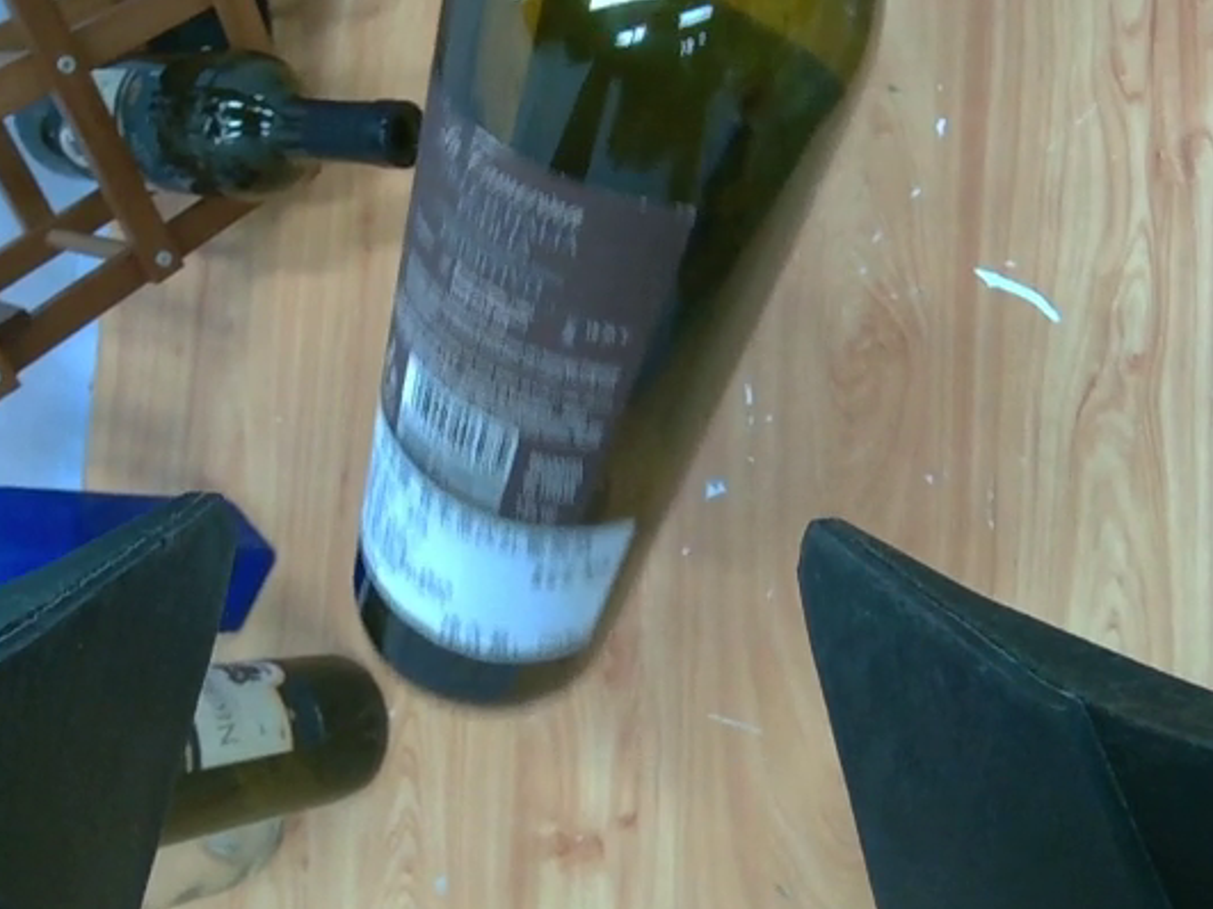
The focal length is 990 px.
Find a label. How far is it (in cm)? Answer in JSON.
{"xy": [241, 725], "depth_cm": 42.5}
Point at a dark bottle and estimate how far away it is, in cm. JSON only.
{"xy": [227, 135], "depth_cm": 47.3}
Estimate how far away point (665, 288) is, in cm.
16.7
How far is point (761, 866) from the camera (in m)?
0.379
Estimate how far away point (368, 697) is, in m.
0.496
